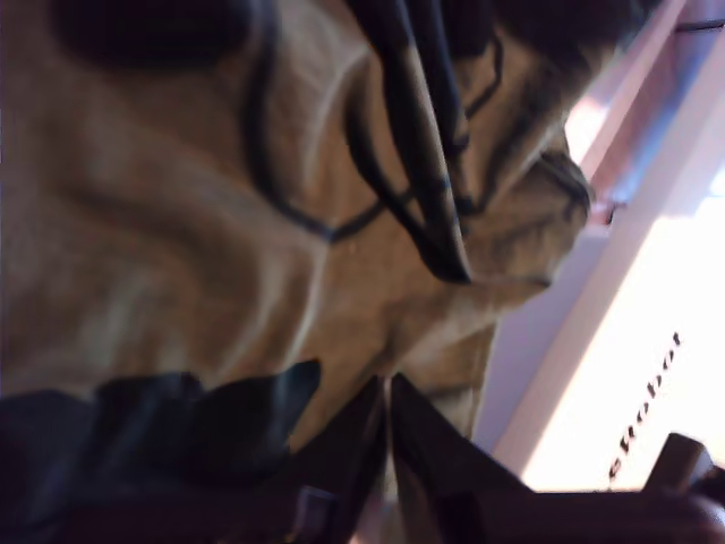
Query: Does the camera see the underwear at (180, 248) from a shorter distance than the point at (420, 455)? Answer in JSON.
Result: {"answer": false}
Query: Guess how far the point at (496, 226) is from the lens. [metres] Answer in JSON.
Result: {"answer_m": 0.196}
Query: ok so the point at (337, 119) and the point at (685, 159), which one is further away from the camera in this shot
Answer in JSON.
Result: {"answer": "point at (685, 159)"}
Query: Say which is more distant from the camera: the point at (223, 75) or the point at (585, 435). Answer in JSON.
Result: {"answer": "point at (585, 435)"}
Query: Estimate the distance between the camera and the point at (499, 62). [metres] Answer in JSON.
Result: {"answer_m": 0.180}
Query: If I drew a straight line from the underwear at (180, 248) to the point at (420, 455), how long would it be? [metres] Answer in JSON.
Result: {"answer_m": 0.076}
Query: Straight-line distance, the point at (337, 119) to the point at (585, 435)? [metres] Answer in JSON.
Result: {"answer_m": 0.223}
